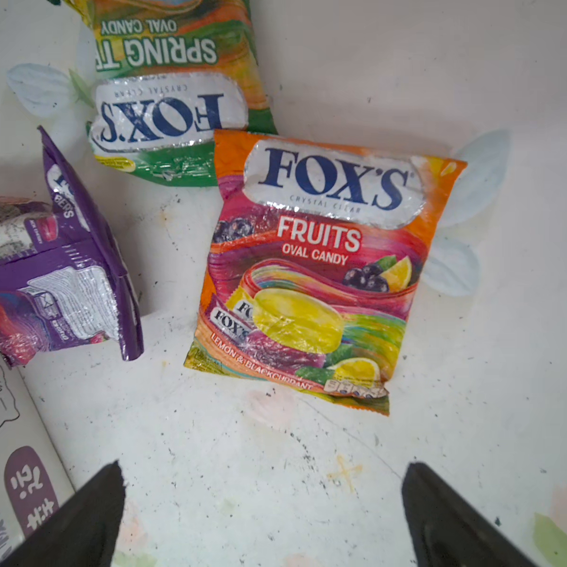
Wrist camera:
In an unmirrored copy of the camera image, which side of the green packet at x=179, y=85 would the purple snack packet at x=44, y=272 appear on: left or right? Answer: Left
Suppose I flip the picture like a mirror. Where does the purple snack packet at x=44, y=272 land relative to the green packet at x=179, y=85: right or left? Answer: Right
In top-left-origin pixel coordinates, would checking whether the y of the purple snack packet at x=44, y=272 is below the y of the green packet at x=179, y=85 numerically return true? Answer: No
